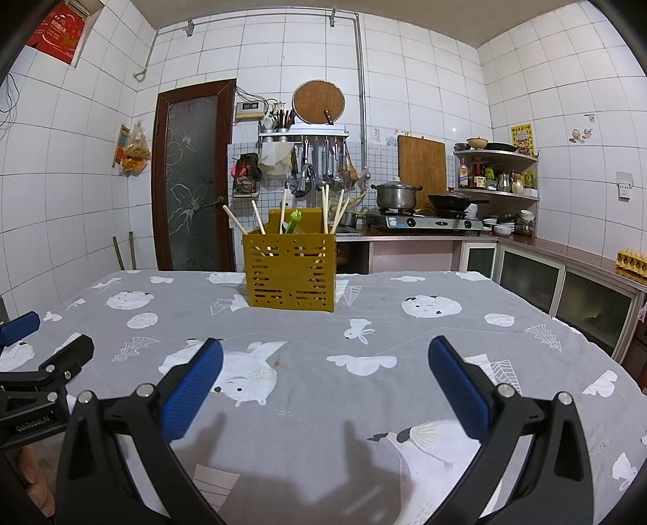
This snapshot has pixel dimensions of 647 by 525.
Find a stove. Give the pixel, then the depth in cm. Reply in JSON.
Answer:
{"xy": [425, 222], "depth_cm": 128.3}

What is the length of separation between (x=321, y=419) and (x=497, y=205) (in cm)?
225.4

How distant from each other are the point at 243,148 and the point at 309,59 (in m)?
0.872

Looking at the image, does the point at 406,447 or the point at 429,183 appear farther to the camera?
the point at 429,183

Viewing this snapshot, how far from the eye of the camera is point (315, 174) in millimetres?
1565

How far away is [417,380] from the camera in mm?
230

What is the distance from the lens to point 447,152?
171.3 centimetres

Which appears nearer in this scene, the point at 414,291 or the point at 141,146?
the point at 414,291

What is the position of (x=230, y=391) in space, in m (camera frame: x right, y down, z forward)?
(-0.094, 0.127, 0.215)

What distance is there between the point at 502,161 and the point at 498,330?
6.310 feet

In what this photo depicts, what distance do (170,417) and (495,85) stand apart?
281.8 cm

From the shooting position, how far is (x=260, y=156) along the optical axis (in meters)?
1.389

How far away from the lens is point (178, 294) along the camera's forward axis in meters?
0.453

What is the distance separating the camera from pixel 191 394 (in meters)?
0.073

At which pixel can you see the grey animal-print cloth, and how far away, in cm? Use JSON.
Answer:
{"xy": [404, 335], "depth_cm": 32.3}

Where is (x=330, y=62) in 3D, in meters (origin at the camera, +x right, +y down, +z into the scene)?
(0.047, -1.529, 1.414)

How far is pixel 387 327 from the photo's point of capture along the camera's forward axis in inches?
13.62

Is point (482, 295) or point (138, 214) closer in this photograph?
point (482, 295)

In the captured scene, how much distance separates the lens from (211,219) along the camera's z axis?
161.4 centimetres

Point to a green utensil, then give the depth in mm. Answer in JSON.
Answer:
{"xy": [293, 220], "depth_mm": 406}
